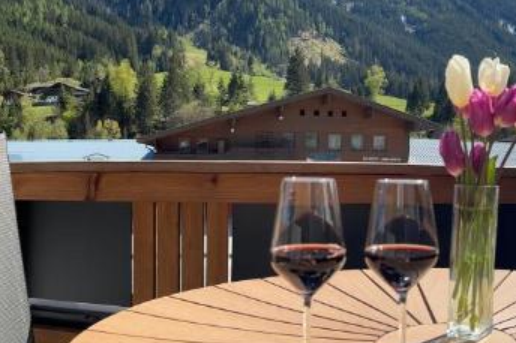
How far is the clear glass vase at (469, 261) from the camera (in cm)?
107.6
